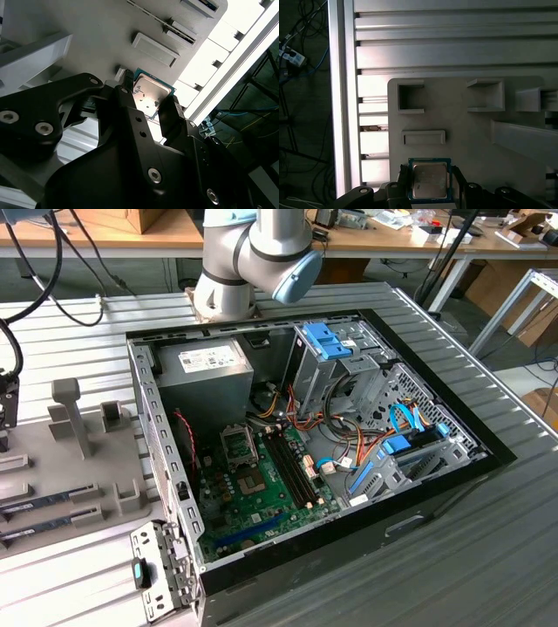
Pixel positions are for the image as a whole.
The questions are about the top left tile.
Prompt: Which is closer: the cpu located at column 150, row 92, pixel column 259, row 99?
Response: cpu located at column 150, row 92

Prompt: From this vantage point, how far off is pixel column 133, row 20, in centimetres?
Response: 19.5

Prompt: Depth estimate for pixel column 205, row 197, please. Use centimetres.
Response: 6.4

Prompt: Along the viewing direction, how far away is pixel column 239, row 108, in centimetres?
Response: 121.4

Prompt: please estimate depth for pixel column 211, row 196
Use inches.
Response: 2.6

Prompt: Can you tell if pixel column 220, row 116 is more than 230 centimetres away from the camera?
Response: no

